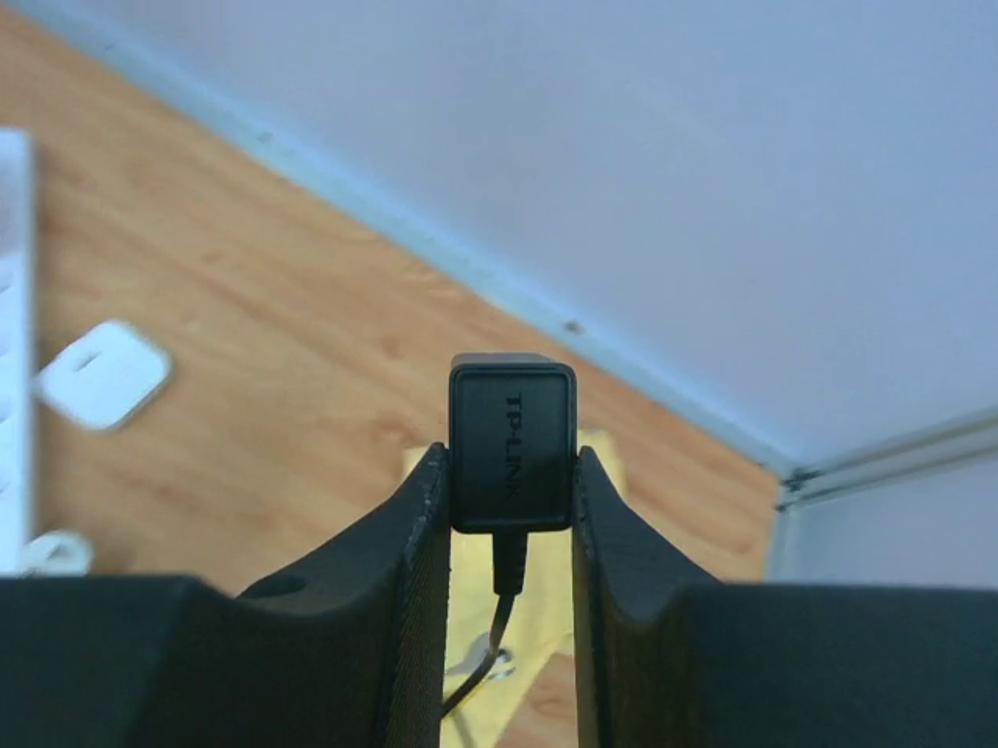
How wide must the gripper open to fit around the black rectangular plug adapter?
2.5 centimetres
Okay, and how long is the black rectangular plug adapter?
3.6 centimetres
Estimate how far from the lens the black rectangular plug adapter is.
13.4 centimetres
